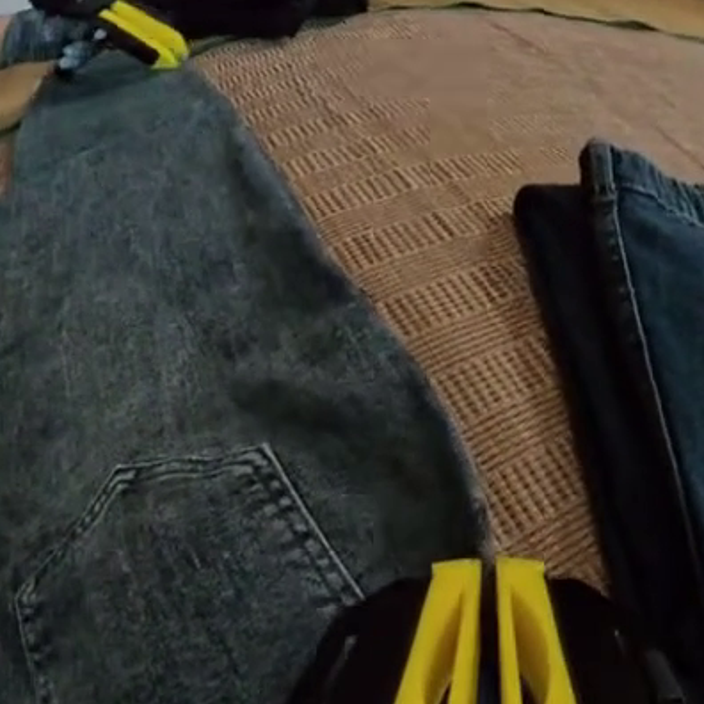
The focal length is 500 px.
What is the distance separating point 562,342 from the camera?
0.925ft

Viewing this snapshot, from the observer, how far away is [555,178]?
0.426 metres

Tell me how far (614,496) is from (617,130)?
0.467 meters

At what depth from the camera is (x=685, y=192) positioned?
0.308 meters

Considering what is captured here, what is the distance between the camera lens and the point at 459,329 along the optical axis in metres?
0.300

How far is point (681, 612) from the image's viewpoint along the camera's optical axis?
0.164 meters

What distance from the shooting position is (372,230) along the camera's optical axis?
14.43 inches

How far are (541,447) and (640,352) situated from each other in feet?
0.239

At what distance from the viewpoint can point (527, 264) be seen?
0.336 meters

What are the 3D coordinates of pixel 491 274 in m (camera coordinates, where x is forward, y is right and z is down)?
(0.334, 0.088, -0.054)

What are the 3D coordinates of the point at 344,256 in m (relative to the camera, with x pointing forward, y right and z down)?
(0.345, -0.007, -0.062)

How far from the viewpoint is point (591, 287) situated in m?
0.290

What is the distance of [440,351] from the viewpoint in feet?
0.947

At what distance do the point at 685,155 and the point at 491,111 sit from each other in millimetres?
215

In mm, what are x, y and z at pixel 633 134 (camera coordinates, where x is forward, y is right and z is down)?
(508, 284, -269)
